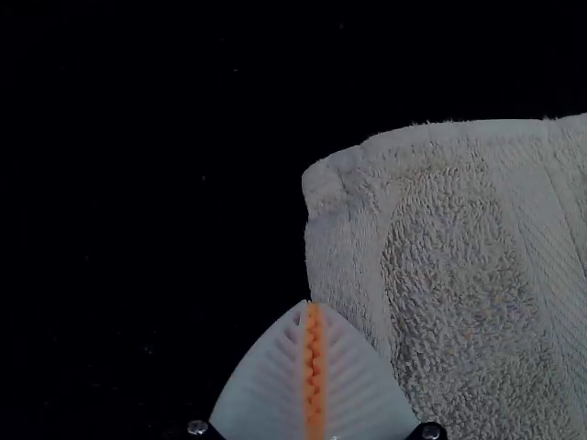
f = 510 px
From the viewpoint of this photo, pixel (421, 409) is 4.6 in away.
The estimated depth of pixel (421, 299) from the camera is 5.1 in.
The camera's distance to pixel (358, 200) comes out to 5.4 in.
The range from the camera to pixel (560, 402) is 4.6 in.
Pixel (473, 383) is at a depth of 4.7 in.
A string stretched from pixel (421, 409) to pixel (473, 383) would measure 0.6 in.
